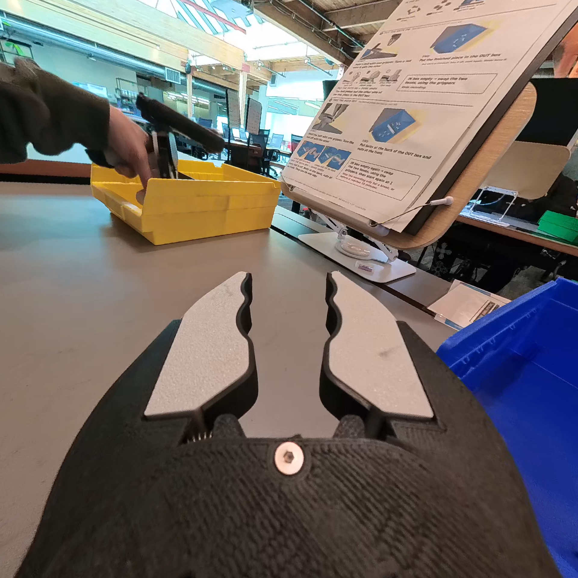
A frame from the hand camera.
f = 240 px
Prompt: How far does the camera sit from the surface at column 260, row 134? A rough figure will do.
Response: 136 in

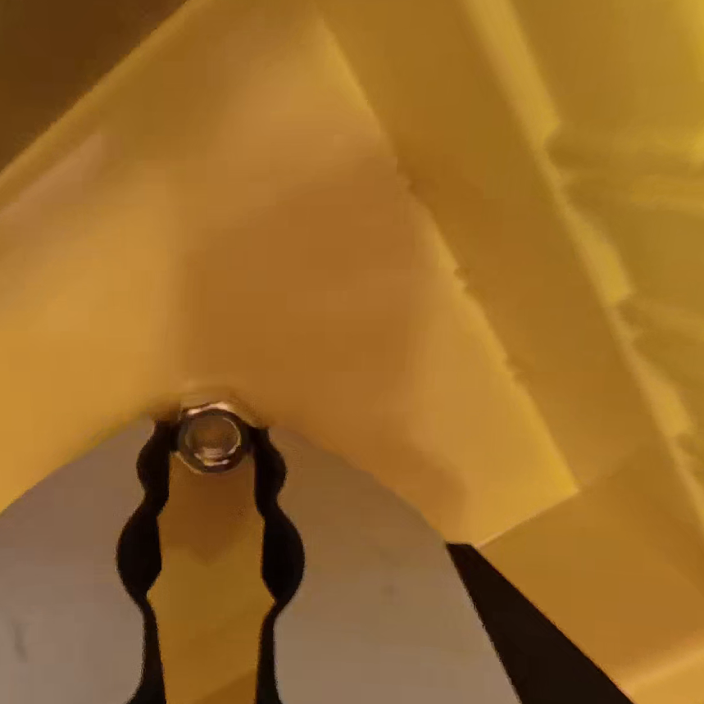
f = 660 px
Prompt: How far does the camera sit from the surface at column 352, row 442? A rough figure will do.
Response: 6 in

